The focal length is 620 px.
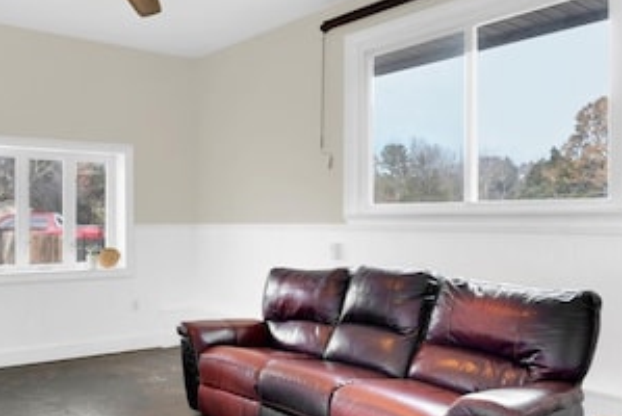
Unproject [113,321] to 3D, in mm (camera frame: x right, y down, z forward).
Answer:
(-2007, 1150, 5940)

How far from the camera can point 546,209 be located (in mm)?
4104

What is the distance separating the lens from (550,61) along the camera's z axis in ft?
13.9

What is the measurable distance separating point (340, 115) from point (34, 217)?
3.01 metres

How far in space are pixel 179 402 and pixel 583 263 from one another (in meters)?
2.75

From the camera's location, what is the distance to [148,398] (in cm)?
439

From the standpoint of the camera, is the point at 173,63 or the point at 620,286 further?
the point at 173,63

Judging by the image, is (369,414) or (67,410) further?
(67,410)

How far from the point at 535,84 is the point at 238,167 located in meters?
2.91

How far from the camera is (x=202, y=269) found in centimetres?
660

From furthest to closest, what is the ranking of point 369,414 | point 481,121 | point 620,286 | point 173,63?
point 173,63
point 481,121
point 620,286
point 369,414

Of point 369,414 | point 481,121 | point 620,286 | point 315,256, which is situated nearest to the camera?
point 369,414

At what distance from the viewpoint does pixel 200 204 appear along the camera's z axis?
264 inches

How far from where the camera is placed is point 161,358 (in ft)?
18.7

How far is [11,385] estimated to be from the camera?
4516 mm

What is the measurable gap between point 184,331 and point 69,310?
210cm

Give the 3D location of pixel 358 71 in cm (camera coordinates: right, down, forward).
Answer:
(34, -109, 520)

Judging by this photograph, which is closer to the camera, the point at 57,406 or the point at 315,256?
the point at 57,406

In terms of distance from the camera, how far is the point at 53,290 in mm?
5501

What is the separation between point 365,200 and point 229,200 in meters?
1.75

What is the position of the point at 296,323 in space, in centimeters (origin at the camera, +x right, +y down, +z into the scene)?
(-12, 78, 419)

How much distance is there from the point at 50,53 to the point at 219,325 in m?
3.28

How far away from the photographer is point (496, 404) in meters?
2.65
